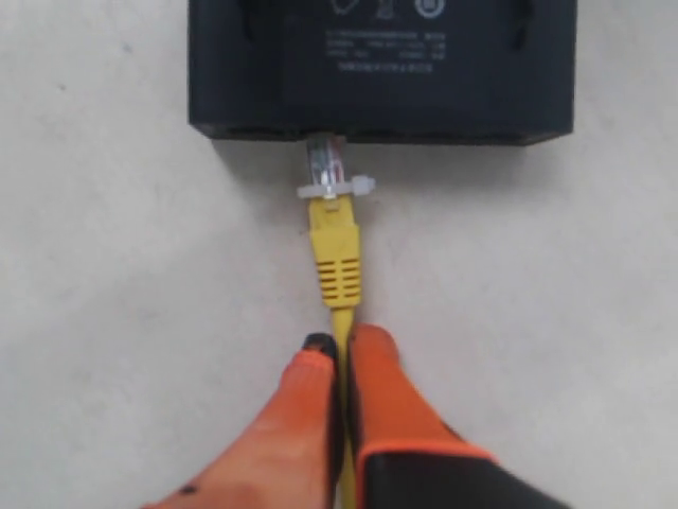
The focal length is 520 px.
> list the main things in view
black box, yellow cable with clear plug, white zip tie, orange gripper fingers, pale surface
> what is distance of the shadows located at (445,163) to the camera
Use cm. Round it.
14 cm.
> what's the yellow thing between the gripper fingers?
a network cable
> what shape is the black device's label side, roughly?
rectangular
> From where this photo was taken, how far away is the spot at (455,443)? Use cm. Round it.
7 cm.
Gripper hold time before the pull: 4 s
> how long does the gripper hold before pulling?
It holds for 4 s before the pull.
